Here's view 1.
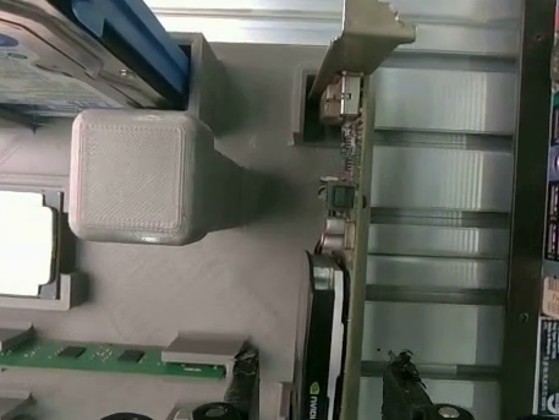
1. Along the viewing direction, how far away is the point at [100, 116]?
10.7cm
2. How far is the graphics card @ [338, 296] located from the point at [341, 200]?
3.4cm
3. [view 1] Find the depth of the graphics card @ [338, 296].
16.7cm
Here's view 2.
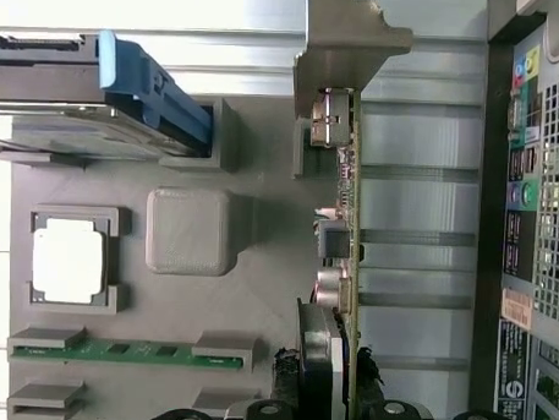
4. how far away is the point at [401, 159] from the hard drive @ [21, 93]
21.2cm
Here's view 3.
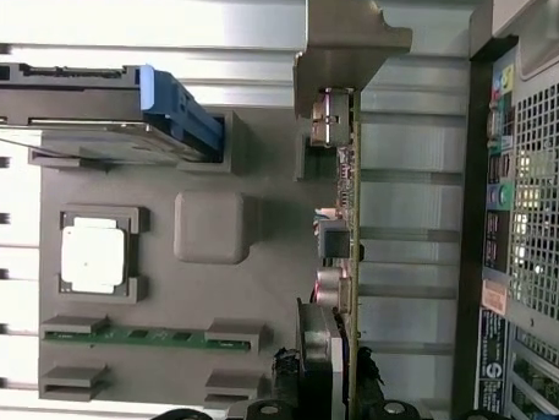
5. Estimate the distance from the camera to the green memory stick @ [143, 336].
32.3cm
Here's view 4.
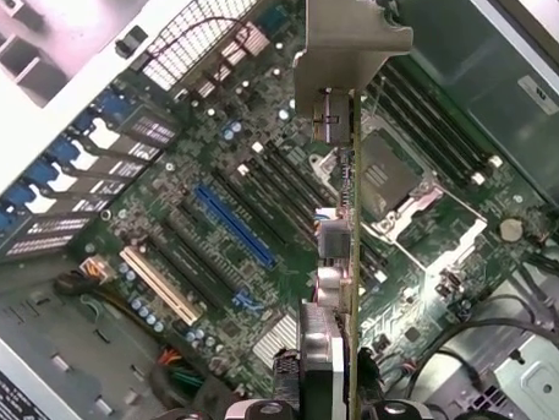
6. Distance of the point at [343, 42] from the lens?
12.0cm
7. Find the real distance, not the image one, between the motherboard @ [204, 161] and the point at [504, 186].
25.9cm
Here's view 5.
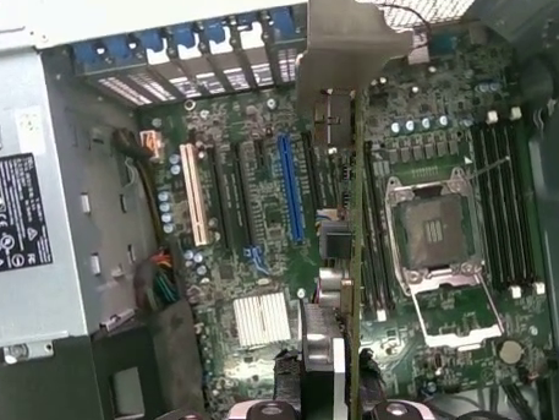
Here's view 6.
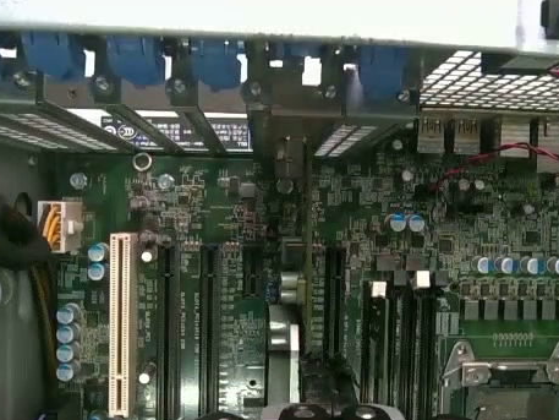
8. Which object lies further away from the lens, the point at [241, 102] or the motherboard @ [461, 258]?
the motherboard @ [461, 258]
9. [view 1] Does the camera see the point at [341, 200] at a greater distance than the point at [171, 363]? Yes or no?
no
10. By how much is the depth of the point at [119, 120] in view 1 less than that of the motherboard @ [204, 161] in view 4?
31.3cm
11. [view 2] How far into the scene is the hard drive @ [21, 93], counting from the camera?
15.3cm
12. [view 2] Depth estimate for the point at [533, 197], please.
24.0cm
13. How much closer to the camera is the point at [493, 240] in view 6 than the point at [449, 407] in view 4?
18.0cm
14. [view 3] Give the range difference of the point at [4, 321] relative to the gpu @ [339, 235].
20.5cm
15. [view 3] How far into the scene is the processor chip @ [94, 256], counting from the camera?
32.3cm
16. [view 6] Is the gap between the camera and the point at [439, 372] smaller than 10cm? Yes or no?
no
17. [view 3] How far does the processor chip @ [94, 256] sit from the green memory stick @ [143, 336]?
6.2cm
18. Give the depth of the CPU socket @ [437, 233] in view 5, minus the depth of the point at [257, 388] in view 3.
9.5cm
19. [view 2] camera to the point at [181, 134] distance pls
22.1cm
